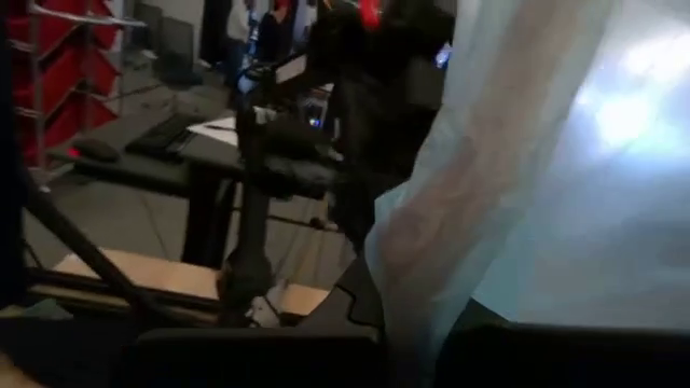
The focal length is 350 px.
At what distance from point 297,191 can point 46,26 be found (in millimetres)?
2266

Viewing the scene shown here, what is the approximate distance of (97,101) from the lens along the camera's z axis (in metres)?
2.376

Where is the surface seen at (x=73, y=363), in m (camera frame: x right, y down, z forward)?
(-0.400, 0.245, 0.505)

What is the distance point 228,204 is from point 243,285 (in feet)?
1.531

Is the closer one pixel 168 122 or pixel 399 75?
pixel 399 75

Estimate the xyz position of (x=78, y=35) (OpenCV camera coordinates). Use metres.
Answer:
(-1.577, -0.944, 2.025)

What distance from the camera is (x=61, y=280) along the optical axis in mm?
612

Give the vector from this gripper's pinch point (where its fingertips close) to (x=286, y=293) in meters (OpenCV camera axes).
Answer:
(-0.149, 0.202, 0.683)

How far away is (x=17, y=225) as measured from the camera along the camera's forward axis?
1.726ft

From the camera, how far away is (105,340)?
546mm

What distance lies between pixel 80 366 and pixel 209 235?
516 millimetres

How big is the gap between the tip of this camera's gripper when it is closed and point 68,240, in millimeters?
624

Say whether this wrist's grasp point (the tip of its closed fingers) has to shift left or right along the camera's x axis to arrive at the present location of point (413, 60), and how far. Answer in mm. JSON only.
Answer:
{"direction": "right", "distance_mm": 37}

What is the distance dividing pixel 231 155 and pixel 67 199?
1.749 meters

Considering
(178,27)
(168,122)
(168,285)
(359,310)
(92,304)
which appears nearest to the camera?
(359,310)

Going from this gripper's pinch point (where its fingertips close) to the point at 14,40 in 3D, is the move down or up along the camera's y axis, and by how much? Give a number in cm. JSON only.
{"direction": "up", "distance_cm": 77.0}

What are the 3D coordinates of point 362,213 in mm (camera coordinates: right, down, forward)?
(10, 12, 234)

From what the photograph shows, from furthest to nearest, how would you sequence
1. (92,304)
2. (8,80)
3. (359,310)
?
(92,304), (8,80), (359,310)

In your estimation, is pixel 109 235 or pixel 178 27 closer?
pixel 109 235

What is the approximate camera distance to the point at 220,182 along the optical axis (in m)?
0.975

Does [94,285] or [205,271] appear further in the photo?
[205,271]

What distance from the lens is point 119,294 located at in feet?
1.922

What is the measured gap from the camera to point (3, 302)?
21.65 inches

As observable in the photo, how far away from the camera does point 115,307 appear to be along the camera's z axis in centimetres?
59.8

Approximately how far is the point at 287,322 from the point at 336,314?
2.357 feet

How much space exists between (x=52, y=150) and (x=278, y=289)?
0.712m

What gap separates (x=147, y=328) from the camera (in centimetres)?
58.7
